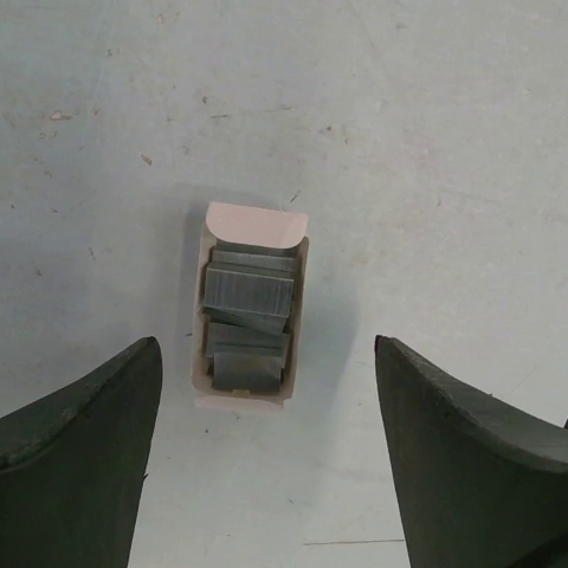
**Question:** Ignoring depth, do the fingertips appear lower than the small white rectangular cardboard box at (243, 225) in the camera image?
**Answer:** yes

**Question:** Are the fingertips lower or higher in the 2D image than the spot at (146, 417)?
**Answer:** higher

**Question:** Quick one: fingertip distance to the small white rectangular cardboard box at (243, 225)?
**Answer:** 1.4 inches

